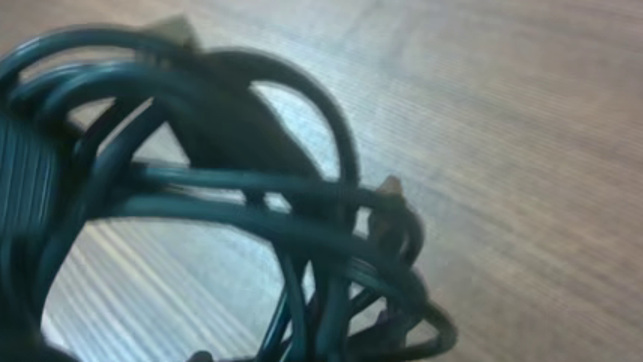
| real distance the point at x=86, y=193 to the point at x=529, y=80 | 25.8 cm |
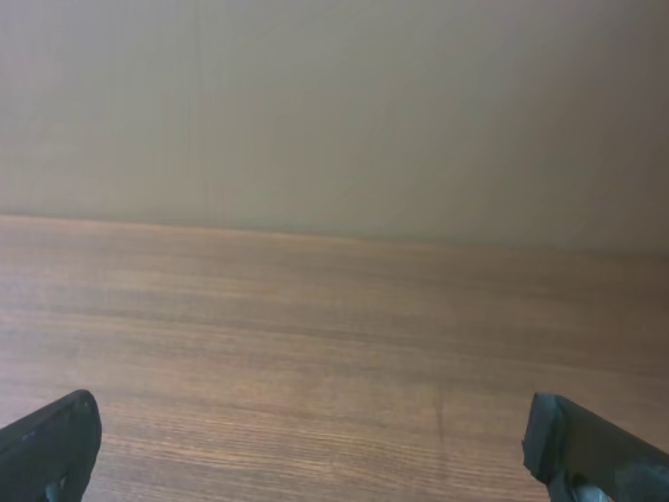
| real distance the point at x=353, y=198 to the point at x=172, y=80 | 28.0 cm |
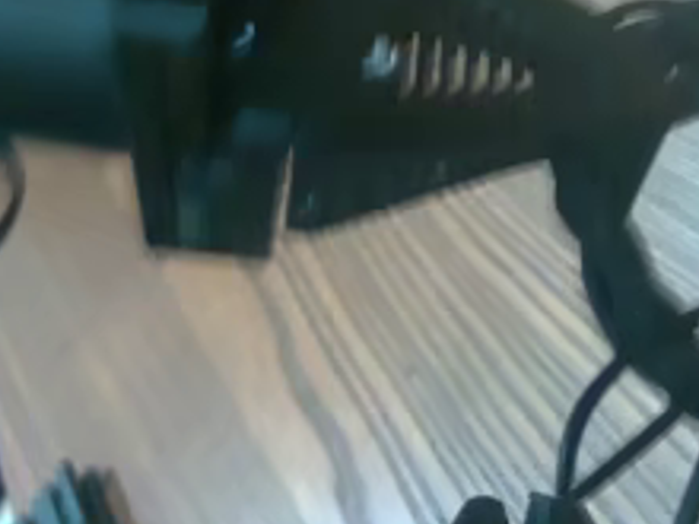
| real distance the point at x=1, y=14 to the point at x=567, y=414 | 24.6 cm |
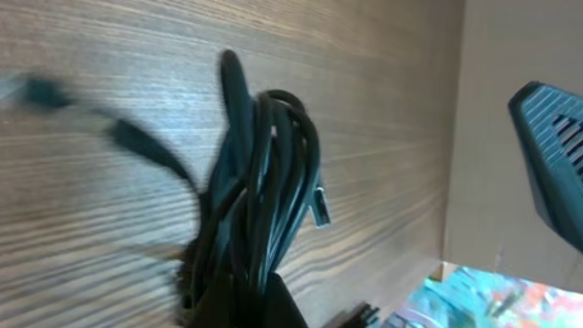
| real distance the point at x=177, y=37 to the point at x=108, y=324 | 19.3 cm |
